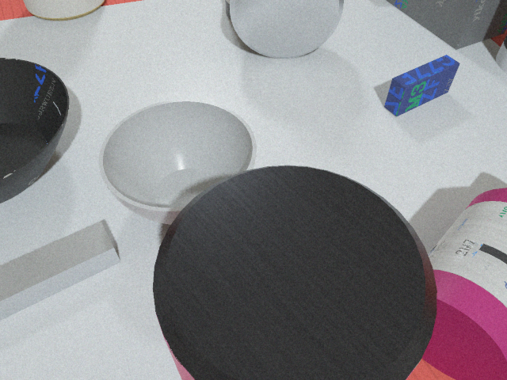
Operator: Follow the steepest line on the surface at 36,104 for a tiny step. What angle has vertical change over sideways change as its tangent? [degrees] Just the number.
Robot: 54
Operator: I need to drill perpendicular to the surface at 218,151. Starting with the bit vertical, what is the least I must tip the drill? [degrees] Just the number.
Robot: 53
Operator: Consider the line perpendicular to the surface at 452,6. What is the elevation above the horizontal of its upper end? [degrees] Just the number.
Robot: 0
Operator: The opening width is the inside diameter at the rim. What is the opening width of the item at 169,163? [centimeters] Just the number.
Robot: 8.0
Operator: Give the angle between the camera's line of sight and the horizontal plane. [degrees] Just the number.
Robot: 50
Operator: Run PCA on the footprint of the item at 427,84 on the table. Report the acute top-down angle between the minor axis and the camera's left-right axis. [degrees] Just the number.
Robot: 58
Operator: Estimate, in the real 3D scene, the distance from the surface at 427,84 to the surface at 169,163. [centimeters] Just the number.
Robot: 18.5
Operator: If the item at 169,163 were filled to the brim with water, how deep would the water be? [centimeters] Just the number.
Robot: 3.7
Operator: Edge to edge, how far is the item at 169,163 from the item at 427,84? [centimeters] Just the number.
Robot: 11.7
